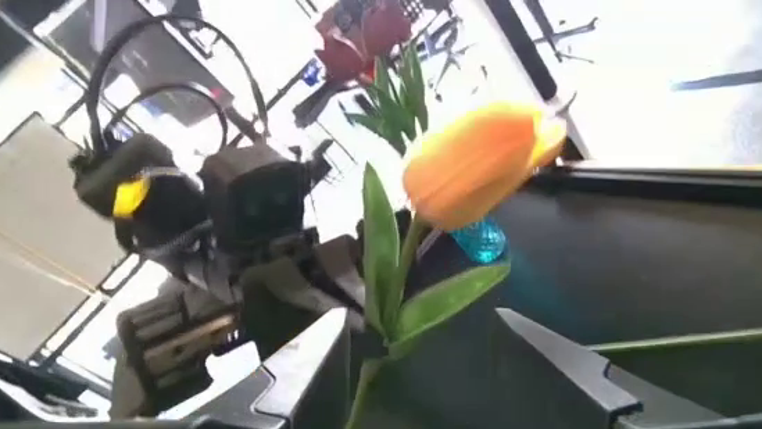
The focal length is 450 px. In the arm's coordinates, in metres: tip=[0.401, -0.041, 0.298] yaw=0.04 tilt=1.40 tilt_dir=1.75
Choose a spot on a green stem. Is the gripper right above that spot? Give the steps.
Green stem: at (394, 283)
Where the gripper would land: below the image
Offset right in the image: about -0.032 m
Offset up in the image: about 0.070 m
Image right, in the arm's axes = (cos(yaw), sin(yaw)) = (cos(0.04), sin(0.04)) = (0.999, 0.040)
Image up, in the arm's axes = (-sin(yaw), cos(yaw)) = (-0.040, 0.999)
Move = offset right * image right + offset up * image up = -0.032 * (0.999, 0.040) + 0.070 * (-0.040, 0.999) = (-0.035, 0.069) m
Goal = tip + move = (0.401, -0.041) + (-0.035, 0.069) = (0.366, 0.028) m
Distance to move = sqrt((-0.035)^2 + 0.069^2) = 0.077 m
Lined up (within 0.02 m)? 0.077 >= 0.02, so no
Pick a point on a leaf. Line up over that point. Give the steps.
Leaf: at (382, 231)
Where the gripper would land: below the image
Offset right in the image: about -0.022 m
Offset up in the image: about 0.077 m
Image right, in the arm's axes = (cos(yaw), sin(yaw)) = (cos(0.04), sin(0.04)) = (0.999, 0.040)
Image up, in the arm's axes = (-sin(yaw), cos(yaw)) = (-0.040, 0.999)
Move = offset right * image right + offset up * image up = -0.022 * (0.999, 0.040) + 0.077 * (-0.040, 0.999) = (-0.025, 0.076) m
Goal = tip + move = (0.401, -0.041) + (-0.025, 0.076) = (0.376, 0.035) m
Distance to move = sqrt((-0.025)^2 + 0.076^2) = 0.080 m
Lined up before the move (within 0.02 m)? 0.080 >= 0.02, so no
